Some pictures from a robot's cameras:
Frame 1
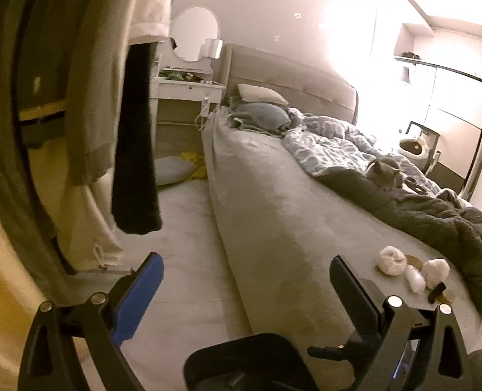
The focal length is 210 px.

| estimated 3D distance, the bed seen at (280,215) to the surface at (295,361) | 35 centimeters |
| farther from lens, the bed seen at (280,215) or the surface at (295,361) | the bed seen at (280,215) |
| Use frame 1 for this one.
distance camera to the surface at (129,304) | 7 centimeters |
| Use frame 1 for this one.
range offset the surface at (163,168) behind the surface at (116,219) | 80 centimeters |
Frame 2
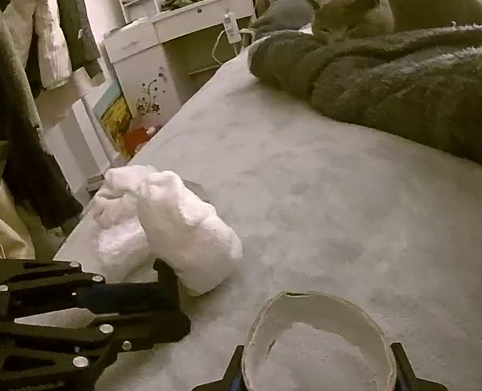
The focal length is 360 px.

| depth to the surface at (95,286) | 20 centimeters |
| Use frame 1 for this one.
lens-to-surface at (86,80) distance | 17 centimeters |
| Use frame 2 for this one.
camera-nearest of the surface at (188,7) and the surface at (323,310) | the surface at (323,310) |
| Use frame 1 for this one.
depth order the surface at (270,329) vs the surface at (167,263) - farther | the surface at (167,263) |
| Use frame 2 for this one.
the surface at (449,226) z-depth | 18 centimeters |
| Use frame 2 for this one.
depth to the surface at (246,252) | 22 centimeters |
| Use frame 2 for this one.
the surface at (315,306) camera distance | 12 centimeters |
